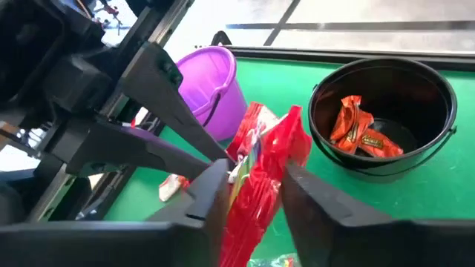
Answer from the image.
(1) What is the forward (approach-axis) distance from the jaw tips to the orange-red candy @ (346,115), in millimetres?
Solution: 240
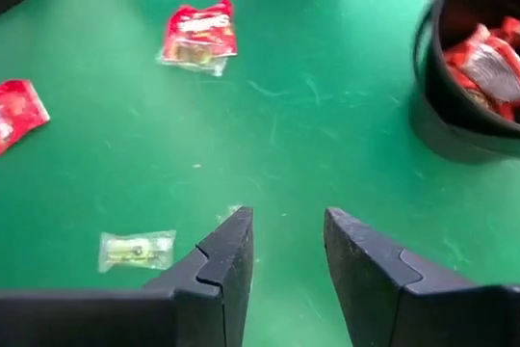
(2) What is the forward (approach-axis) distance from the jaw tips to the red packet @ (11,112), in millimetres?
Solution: 274
